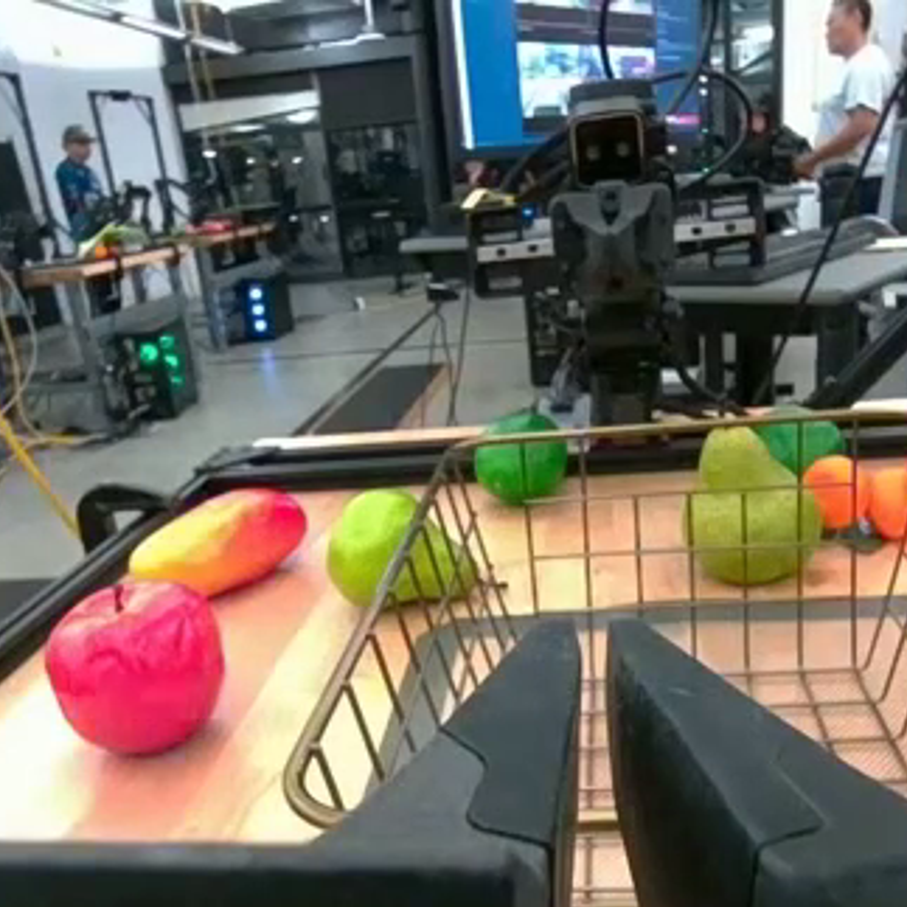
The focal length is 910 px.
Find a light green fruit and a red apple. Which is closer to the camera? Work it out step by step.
Light green fruit: at (753, 520), depth ≈ 51.4 cm
Red apple: at (136, 655), depth ≈ 39.7 cm
Depths: 39.7 < 51.4
Closer to the camera: red apple
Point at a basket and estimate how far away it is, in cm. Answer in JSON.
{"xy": [871, 647], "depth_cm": 45.2}
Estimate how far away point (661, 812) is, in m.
0.08
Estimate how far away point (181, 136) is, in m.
5.35
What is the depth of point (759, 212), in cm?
57.8
